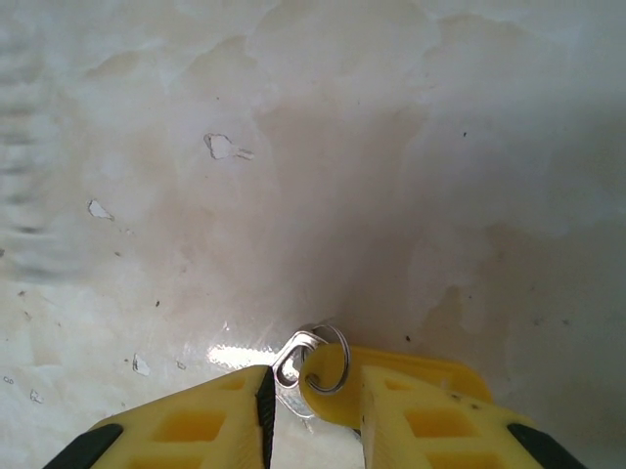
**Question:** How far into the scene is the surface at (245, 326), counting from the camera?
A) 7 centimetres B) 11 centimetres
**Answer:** B

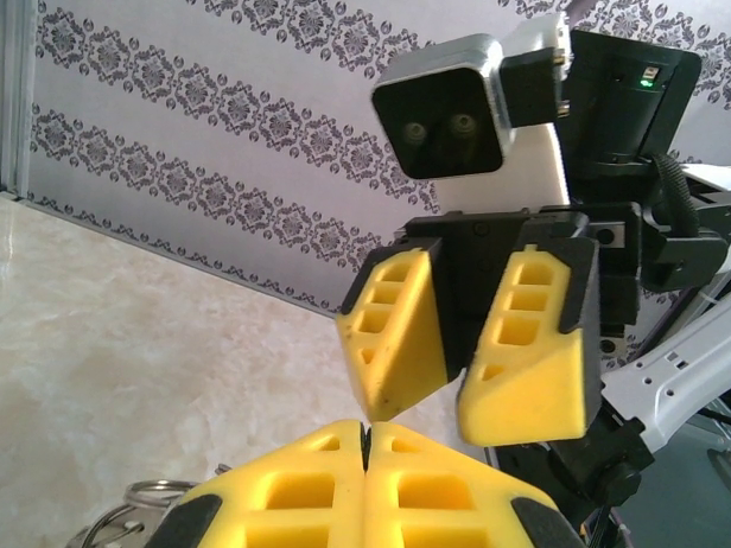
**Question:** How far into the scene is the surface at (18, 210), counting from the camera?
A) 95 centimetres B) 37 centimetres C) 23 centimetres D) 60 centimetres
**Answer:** D

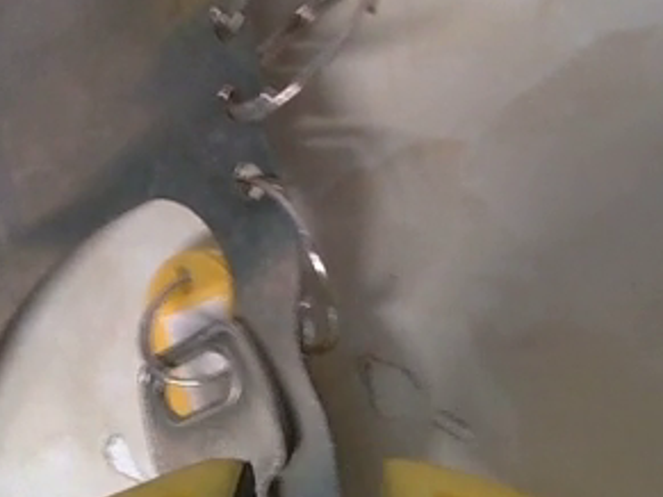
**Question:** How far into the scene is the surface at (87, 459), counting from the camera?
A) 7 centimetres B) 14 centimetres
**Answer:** B

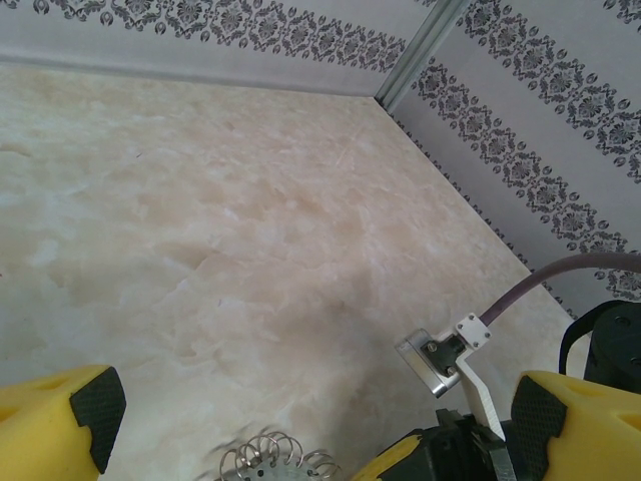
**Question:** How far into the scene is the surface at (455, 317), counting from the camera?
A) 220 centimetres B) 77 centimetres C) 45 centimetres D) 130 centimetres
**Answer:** C

